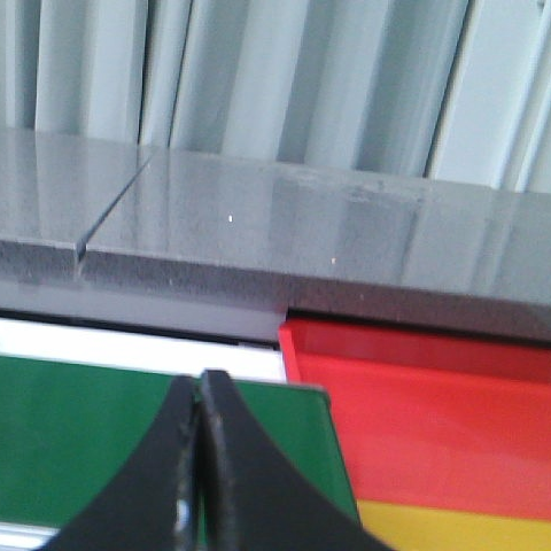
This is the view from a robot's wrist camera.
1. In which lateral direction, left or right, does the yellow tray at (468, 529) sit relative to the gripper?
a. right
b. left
a
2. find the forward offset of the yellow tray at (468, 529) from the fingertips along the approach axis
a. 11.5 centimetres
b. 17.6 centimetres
b
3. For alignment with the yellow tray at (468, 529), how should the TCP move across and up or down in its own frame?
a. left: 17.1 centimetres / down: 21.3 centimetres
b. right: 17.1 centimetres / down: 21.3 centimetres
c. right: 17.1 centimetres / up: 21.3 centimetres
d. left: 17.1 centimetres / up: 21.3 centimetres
b
